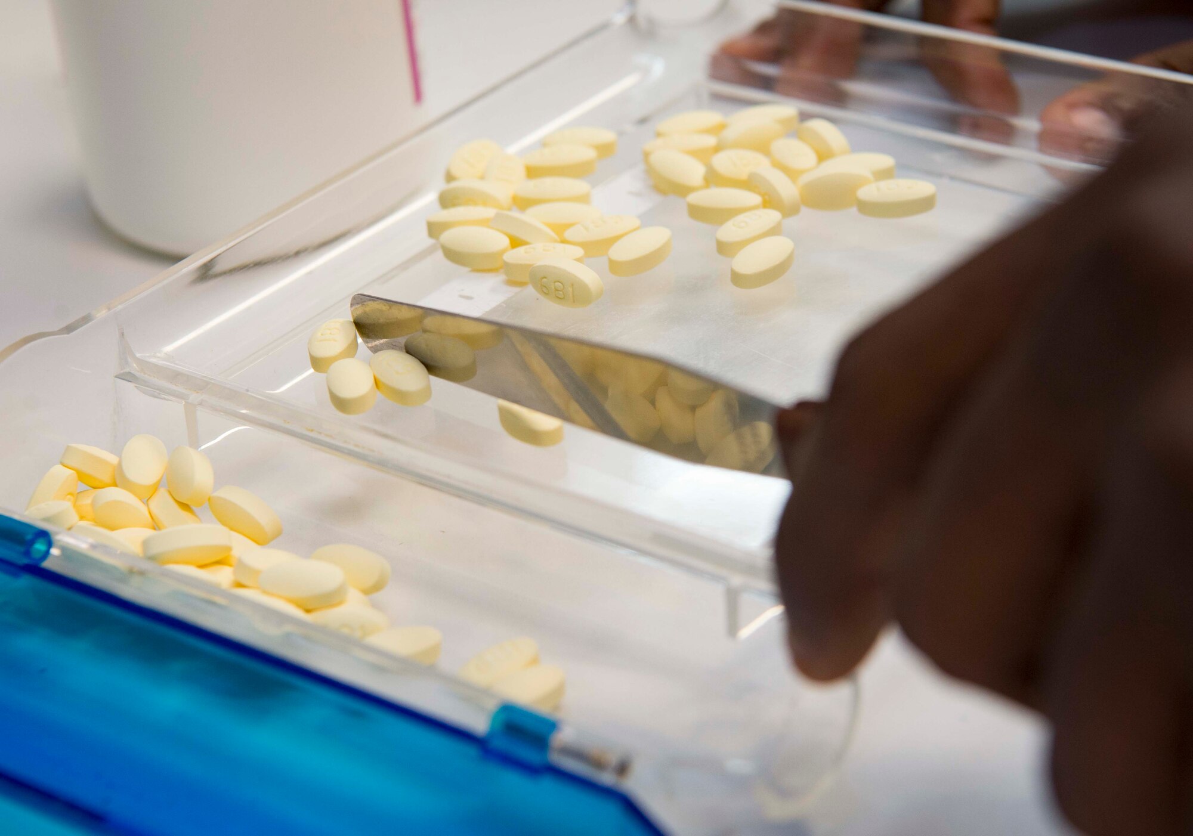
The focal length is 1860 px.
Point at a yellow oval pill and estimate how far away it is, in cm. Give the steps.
Location: (187, 545)
Edges: (141, 546), (230, 541)
Size in the image = √((230 - 141)² + (546 - 541)²) = 89 px
True size ≈ 1.4 cm
Depth = focal length · true size / size in the image = 1860 · 1.4 / 89 = 29.3 cm
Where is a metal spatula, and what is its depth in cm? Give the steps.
Location: (581, 383)
Edges: (352, 311), (774, 443)
Size in the image = √((774 - 352)² + (443 - 311)²) = 442 px
True size ≈ 7.3 cm
Depth = focal length · true size / size in the image = 1860 · 7.3 / 442 = 30.7 cm
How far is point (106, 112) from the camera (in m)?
0.389
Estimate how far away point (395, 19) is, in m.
0.404
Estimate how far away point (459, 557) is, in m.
0.311
